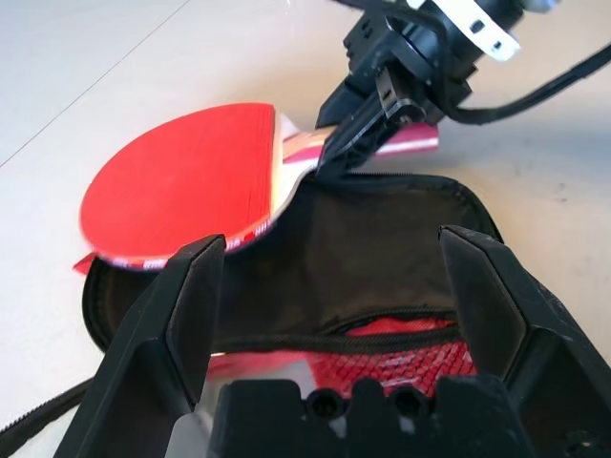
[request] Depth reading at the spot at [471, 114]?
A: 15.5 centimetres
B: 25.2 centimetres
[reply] B
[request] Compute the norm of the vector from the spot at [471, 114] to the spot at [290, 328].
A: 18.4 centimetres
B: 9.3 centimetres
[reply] A
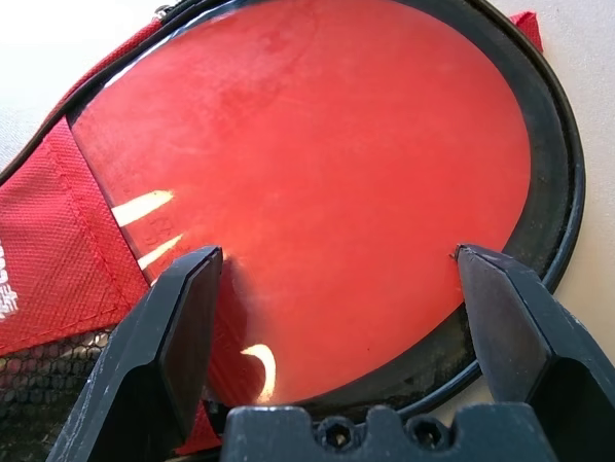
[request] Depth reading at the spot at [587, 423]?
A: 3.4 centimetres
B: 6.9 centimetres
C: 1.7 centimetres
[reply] B
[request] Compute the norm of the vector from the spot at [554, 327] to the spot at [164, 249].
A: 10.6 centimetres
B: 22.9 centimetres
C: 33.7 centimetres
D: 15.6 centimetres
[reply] A
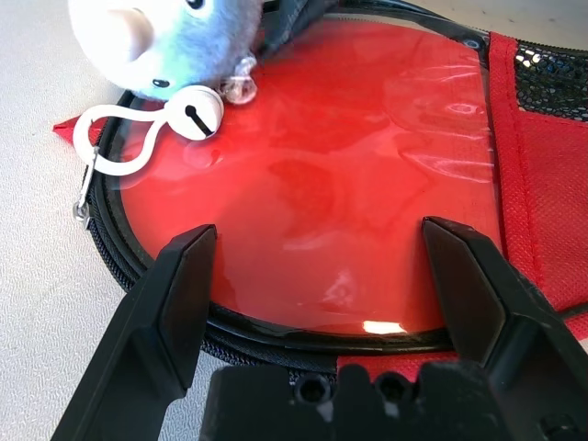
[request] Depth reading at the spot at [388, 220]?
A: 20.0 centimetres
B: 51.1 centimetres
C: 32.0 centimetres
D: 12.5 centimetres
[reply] D
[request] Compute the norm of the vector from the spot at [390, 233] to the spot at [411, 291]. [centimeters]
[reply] 2.1 centimetres
